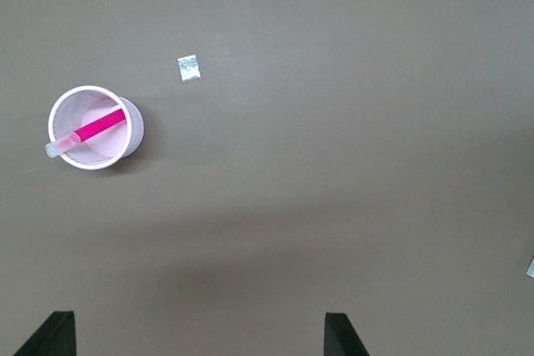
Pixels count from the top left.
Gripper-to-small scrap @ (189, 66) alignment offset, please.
That's 4.0 centimetres to the left and 15.1 centimetres up.
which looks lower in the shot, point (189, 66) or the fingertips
The fingertips are lower in the shot.
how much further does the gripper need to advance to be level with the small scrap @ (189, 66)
39.0 centimetres forward.
